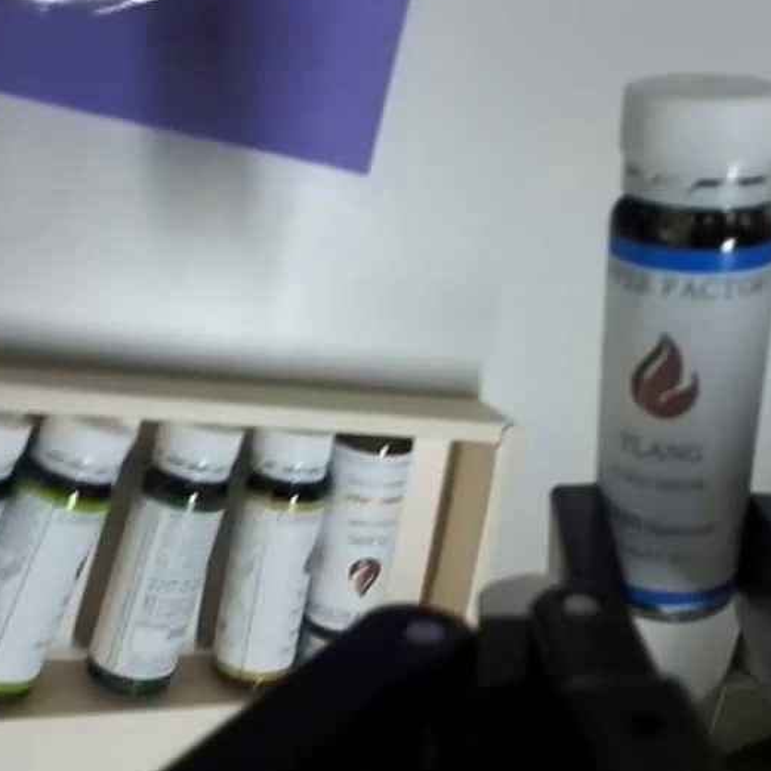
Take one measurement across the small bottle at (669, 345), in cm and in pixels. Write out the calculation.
Physical span ≈ 2.2 cm
Opposite edges: (604, 341), (765, 351)
Span in the image = √((765 − 604)² + (351 − 341)²) = 161 px
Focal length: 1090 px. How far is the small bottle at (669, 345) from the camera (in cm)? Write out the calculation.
Depth = focal length × physical span ÷ span in the image = 1090 × 2.2 ÷ 161 = 14.9 cm
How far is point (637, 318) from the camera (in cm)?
14.9
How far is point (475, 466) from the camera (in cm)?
32.5
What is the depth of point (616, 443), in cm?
15.8
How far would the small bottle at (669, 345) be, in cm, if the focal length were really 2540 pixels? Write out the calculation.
Depth = focal length × physical span ÷ span in the image = 2540 × 2.2 ÷ 161 = 34.7 cm
